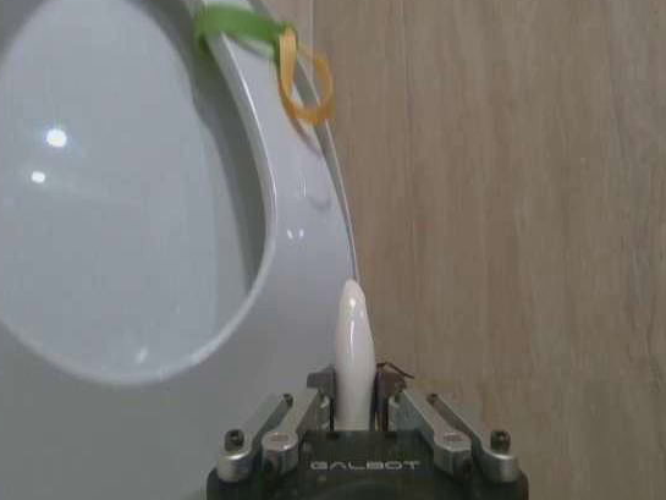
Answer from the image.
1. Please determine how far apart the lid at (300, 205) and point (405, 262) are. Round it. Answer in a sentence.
The actual distance between the lid at (300, 205) and point (405, 262) is close to 40 centimeters.
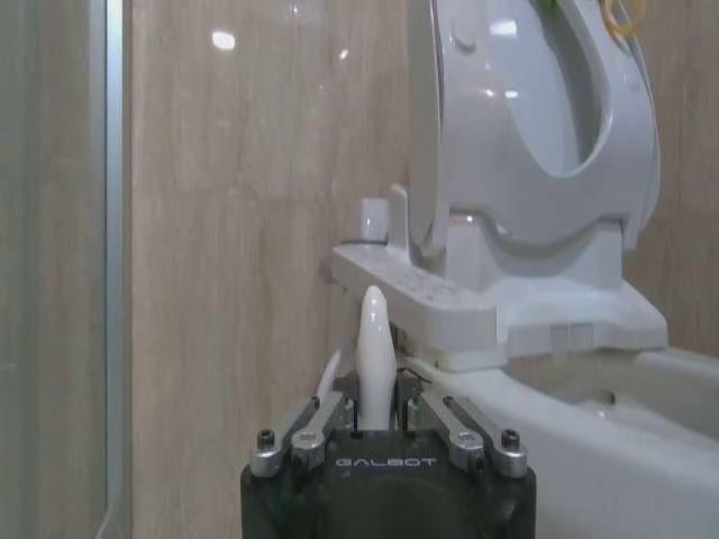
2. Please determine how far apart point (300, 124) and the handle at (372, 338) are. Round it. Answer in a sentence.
The actual distance between point (300, 124) and the handle at (372, 338) is close to 63 centimeters.
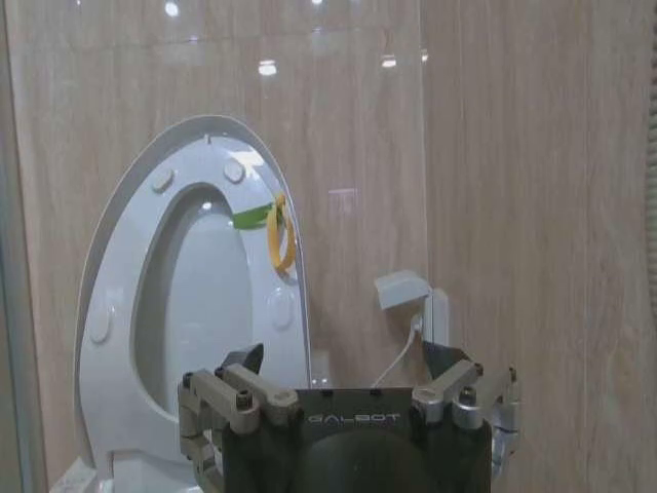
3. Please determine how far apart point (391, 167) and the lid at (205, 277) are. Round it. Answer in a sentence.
The actual distance between point (391, 167) and the lid at (205, 277) is close to 51 centimeters.
